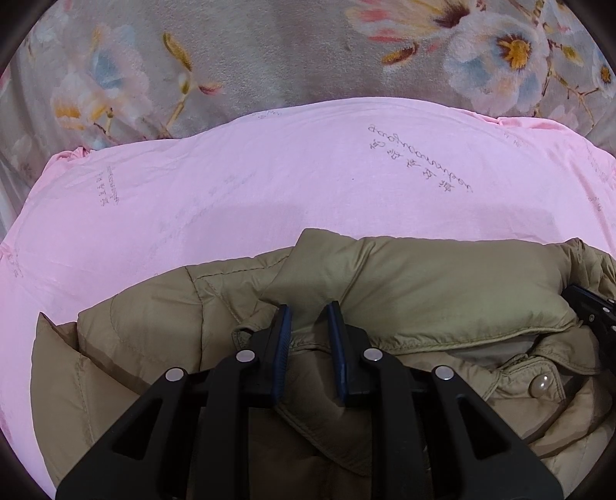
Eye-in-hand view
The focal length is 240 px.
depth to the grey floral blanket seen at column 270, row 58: 21.3 cm.
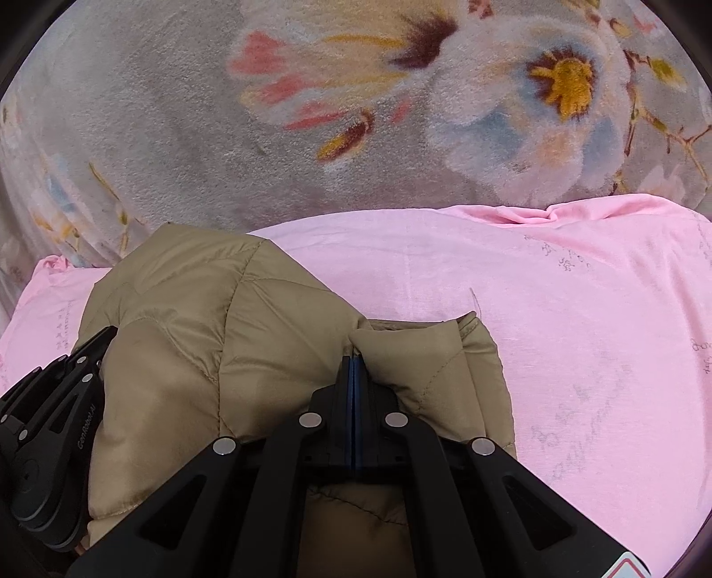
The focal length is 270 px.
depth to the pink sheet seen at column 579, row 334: 12.2 cm.
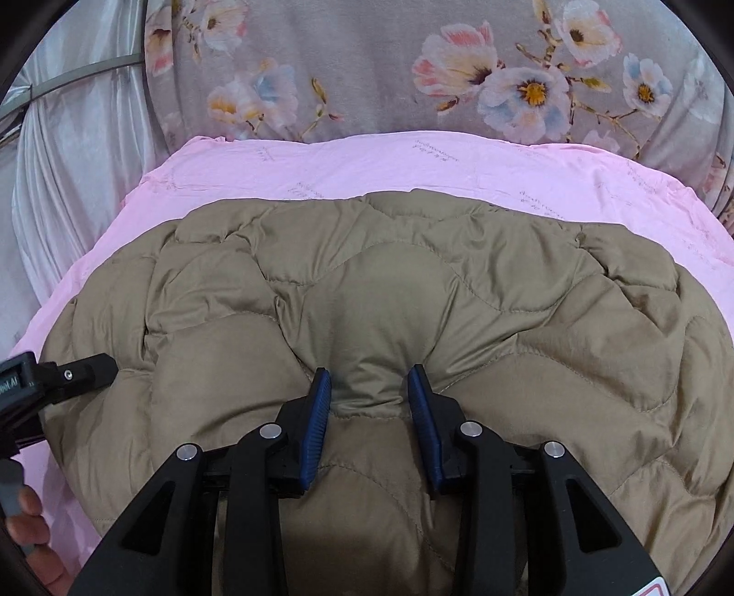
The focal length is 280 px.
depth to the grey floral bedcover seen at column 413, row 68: 41.4 cm.
